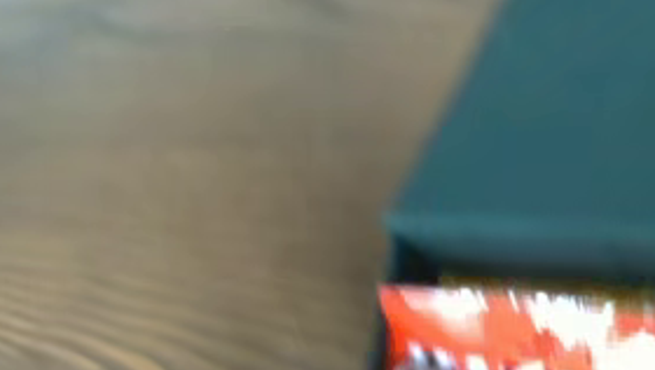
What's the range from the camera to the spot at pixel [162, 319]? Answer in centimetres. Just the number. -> 42.3
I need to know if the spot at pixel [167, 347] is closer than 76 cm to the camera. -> Yes.
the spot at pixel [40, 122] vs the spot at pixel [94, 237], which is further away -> spot at pixel [40, 122]
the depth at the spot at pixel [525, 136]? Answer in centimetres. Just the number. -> 28.1
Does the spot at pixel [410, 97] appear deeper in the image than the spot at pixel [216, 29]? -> No.
